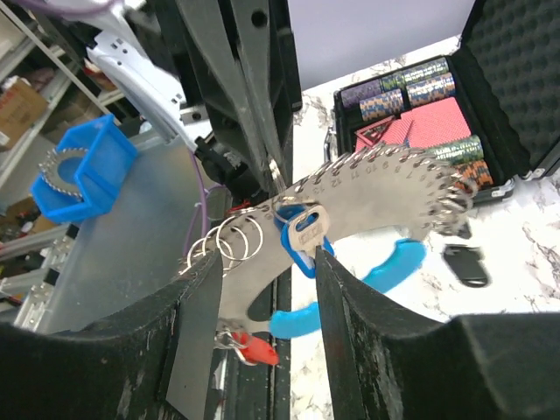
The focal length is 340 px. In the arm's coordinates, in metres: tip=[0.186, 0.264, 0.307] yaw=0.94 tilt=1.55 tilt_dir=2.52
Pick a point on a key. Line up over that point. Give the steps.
Key: at (308, 229)
Going straight down, the gripper lands at: (382, 390)
Error right in the picture ≈ 0.017 m (measured in the arm's xy plane; from this camera angle, the point appears left of the landing spot)
Error up in the picture ≈ 0.014 m
Picture right, in the arm's axes = (cos(yaw), sin(yaw)) = (cos(0.94), sin(0.94)) = (0.590, 0.808)
Picture up, in the arm's axes = (-sin(yaw), cos(yaw)) = (-0.808, 0.590)
Move = error right × picture right + error up × picture up = 0.017 × (0.590, 0.808) + 0.014 × (-0.808, 0.590) = (-0.001, 0.022) m
Goal = tip + move = (0.186, 0.264) + (-0.001, 0.022) = (0.185, 0.286) m
Distance to move = √((-0.001)² + 0.022²) = 0.022 m
Lined up to begin with (within 0.02 m)? 0.022 ≥ 0.02, so no
